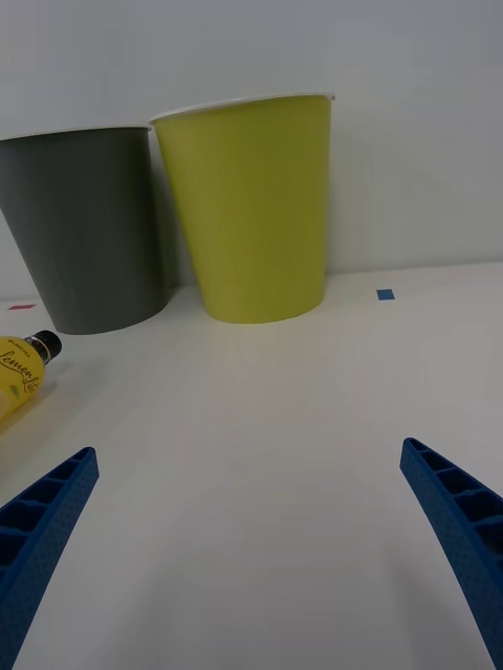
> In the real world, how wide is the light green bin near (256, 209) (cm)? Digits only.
17.3
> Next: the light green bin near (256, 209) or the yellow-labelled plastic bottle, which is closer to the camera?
yellow-labelled plastic bottle
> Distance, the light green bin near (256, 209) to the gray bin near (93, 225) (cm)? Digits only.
18.8
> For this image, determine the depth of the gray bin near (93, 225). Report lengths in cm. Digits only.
46.5
